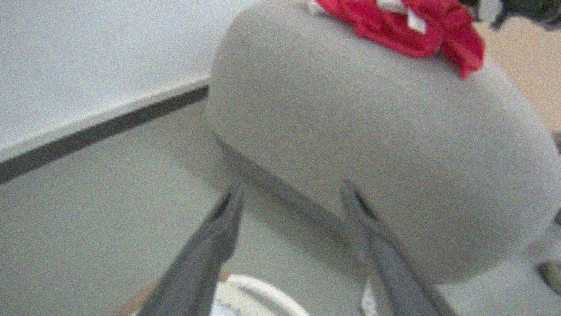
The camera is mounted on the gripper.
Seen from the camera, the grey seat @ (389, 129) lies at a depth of 30.3 cm.
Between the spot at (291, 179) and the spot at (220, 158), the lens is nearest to the spot at (291, 179).
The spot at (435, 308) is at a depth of 5.1 cm.
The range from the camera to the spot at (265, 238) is 45.6 cm.
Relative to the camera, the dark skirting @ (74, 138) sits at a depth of 45.5 cm.
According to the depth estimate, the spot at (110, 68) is 45.5 cm from the camera.
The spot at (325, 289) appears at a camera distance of 41.7 cm.
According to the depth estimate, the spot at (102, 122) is 49.1 cm from the camera.
